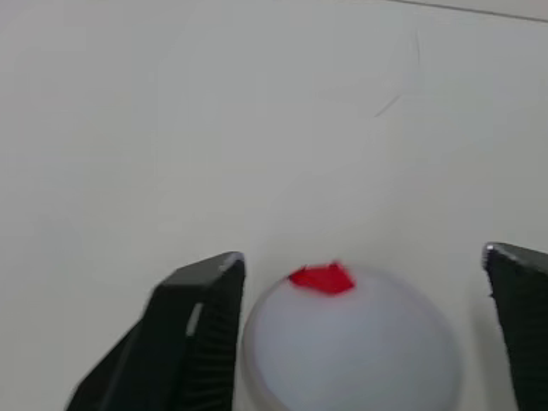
Calculate the distance from the cap at [348, 370] to the surface at [84, 406].
Answer:
about 1.6 inches
Calculate the distance from the surface at [314, 359] to the surface at [389, 391].
Answer:
about 0.5 inches
Calculate the distance from the surface at [379, 124] to the surface at [274, 221].
Answer:
about 2.0 inches
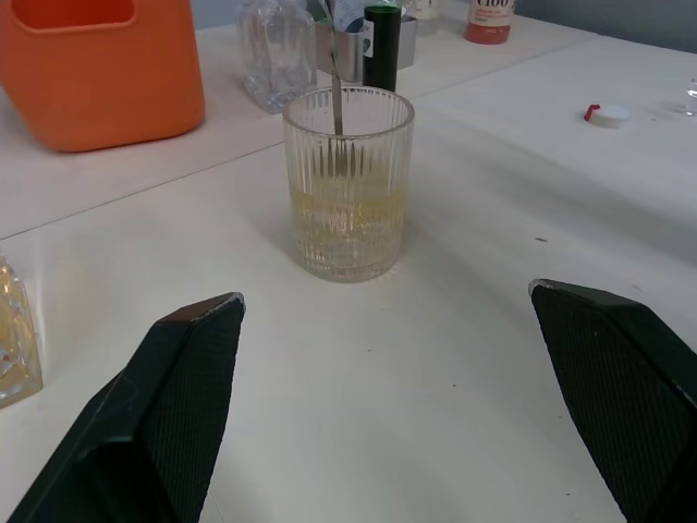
Calculate the distance from the smooth matt table at [457, 381] to the surface at [427, 300].
Answer:
about 2.2 inches
Calculate the distance from the surface at [307, 87] to the surface at [404, 272].
Answer:
about 10.3 inches
Calculate the distance from the surface at [452, 180] to the surface at [245, 149].
Answer:
about 7.3 inches
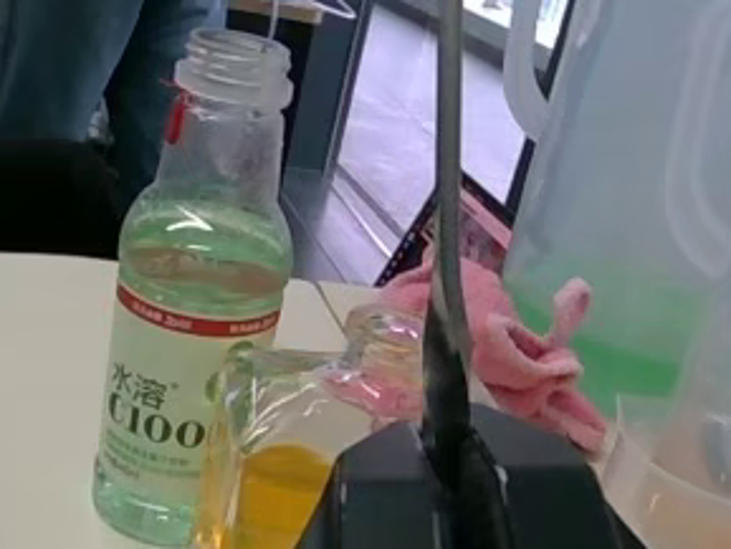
Calculate the distance from the surface at [691, 185] to the surface at [201, 408].
Answer:
about 11.1 inches
Calculate the distance from the surface at [438, 350] to the surface at [717, 18].
Answer:
about 17.9 inches
Calculate the distance from the surface at [188, 196] to the surface at [636, 51].
Answer:
about 11.8 inches
